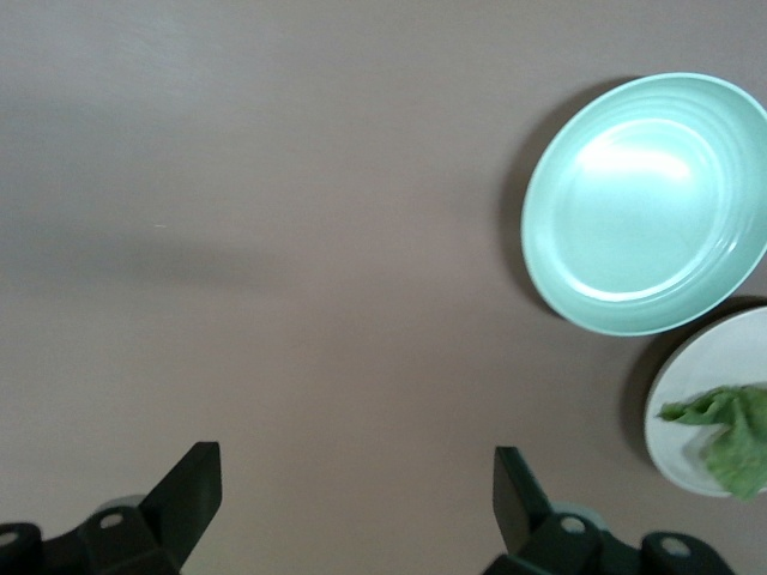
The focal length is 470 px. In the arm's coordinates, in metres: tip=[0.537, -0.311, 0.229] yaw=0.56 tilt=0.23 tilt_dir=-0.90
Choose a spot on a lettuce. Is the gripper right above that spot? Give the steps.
Lettuce: at (734, 433)
Spot straight below the gripper: (367, 280)
Error right in the image ≈ 0.328 m
Error up in the image ≈ -0.147 m
Image right, in the arm's axes = (cos(yaw), sin(yaw)) = (cos(0.56), sin(0.56)) = (0.847, 0.531)
Image up, in the arm's axes = (-sin(yaw), cos(yaw)) = (-0.531, 0.847)
Move = error right × image right + error up × image up = 0.328 × (0.847, 0.531) + (-0.147) × (-0.531, 0.847) = (0.356, 0.050) m
Target = tip + move = (0.537, -0.311) + (0.356, 0.050) = (0.893, -0.261) m
Length of the move = √(0.356² + 0.050²) = 0.359 m
Lined up (within 0.02 m)? 0.359 ≥ 0.02, so no
